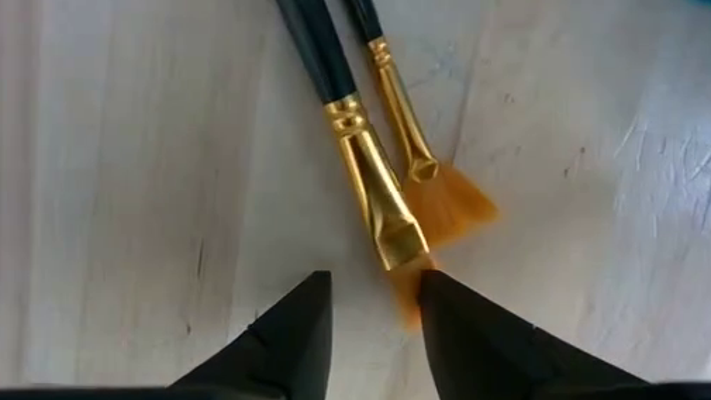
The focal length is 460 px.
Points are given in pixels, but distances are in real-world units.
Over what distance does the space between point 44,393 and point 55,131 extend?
7.1 centimetres

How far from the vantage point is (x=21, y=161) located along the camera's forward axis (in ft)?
0.289

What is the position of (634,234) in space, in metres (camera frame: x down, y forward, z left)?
(0.009, 0.115, -0.069)

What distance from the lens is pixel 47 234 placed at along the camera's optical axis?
91mm

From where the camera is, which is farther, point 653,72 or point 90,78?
point 653,72

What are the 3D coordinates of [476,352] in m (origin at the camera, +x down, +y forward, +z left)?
(0.025, 0.074, -0.020)

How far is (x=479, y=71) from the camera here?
10.1cm

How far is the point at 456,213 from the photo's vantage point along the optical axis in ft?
0.338

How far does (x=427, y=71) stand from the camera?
0.099m

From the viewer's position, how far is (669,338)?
123 millimetres

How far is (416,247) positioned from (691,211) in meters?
0.074

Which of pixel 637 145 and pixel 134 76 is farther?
pixel 637 145

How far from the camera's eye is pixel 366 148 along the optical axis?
9.4 centimetres

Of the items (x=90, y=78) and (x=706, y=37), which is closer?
(x=90, y=78)

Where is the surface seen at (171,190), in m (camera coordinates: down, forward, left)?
(-0.002, 0.094, 0.038)

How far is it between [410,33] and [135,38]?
5.5 cm

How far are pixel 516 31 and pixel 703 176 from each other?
0.202ft

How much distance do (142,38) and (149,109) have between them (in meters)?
0.013

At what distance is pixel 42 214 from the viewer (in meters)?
0.091

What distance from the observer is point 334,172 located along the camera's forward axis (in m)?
0.099
